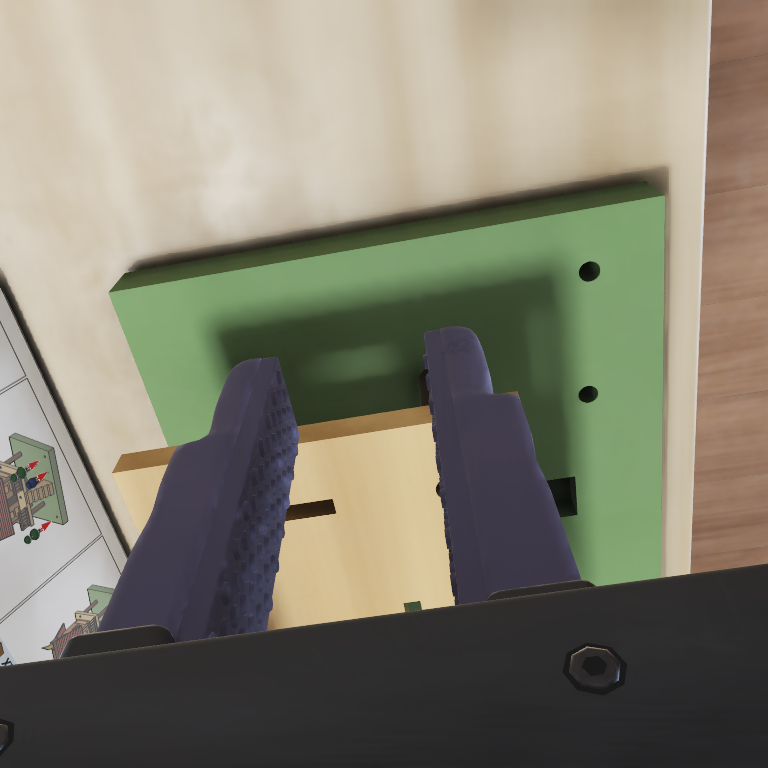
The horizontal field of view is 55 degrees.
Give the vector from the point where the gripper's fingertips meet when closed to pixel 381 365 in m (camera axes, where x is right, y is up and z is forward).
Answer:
(0.004, 0.009, 0.185)

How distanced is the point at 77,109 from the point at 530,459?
280mm

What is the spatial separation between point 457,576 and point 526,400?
268 mm

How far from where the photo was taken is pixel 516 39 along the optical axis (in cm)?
29.3

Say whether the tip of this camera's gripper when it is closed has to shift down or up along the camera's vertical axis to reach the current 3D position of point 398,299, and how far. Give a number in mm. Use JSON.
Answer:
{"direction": "up", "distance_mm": 37}

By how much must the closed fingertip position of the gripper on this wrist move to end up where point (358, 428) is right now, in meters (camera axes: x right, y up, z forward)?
(-0.004, -0.016, 0.109)

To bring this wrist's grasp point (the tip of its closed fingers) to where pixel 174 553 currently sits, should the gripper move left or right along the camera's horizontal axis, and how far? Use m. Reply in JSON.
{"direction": "left", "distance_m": 0.023}

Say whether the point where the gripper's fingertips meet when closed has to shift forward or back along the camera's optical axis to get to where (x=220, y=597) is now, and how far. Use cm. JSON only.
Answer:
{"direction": "back", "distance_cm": 6.0}

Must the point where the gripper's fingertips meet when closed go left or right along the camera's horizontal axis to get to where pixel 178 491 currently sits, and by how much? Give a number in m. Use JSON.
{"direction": "left", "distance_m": 0.026}

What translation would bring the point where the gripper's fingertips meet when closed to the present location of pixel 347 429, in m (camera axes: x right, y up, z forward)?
(-0.008, -0.016, 0.110)

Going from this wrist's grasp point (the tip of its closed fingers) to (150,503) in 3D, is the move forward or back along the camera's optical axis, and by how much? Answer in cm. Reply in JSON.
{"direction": "forward", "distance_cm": 12.0}

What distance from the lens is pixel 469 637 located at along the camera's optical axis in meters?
0.062

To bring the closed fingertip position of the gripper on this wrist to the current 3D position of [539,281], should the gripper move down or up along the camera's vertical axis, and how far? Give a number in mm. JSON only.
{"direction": "up", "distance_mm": 45}

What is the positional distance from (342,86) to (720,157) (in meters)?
1.014

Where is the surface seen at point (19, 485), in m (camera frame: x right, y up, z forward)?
(-0.178, -0.050, 0.357)

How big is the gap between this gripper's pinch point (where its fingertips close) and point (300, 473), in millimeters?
121

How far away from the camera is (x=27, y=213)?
32.6 cm

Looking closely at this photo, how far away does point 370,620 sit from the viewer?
0.215 feet

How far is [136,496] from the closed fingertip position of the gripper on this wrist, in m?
0.153

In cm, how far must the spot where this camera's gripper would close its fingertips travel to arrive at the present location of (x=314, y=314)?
17.7
